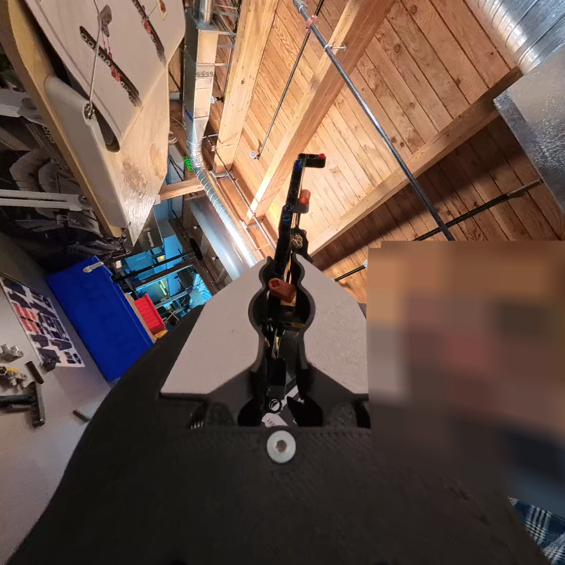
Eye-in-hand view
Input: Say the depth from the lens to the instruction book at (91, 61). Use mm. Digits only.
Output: 182
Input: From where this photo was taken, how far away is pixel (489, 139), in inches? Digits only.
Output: 73.7
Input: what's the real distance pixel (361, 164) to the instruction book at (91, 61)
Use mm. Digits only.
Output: 3035
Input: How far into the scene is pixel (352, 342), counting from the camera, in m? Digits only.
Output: 0.078
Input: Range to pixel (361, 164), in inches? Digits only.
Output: 108.6
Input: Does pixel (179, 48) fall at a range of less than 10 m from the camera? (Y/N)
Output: Y.
